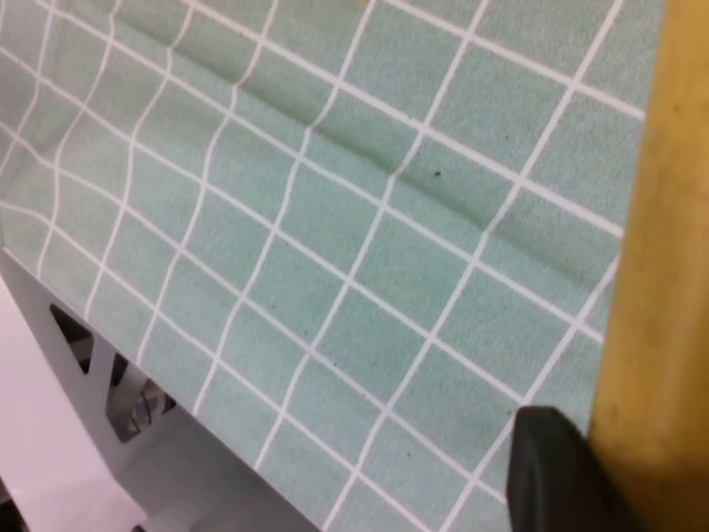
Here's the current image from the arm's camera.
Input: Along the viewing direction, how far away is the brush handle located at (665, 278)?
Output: 8.5 centimetres
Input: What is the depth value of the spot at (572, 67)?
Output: 25.4 centimetres
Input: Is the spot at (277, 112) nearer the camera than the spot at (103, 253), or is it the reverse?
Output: the spot at (277, 112)
